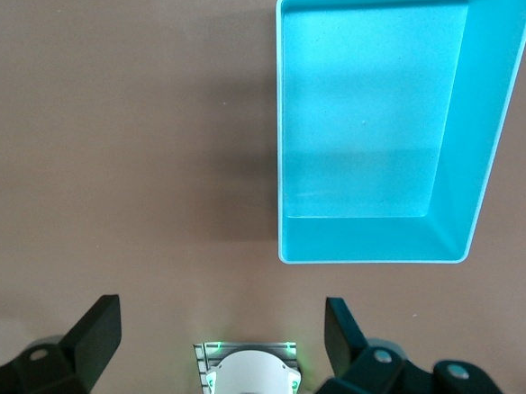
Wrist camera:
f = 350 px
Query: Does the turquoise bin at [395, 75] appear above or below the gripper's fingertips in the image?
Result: above
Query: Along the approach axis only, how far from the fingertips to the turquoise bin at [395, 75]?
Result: 30 centimetres
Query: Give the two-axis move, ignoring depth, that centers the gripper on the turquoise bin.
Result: right: 20 centimetres and up: 16 centimetres
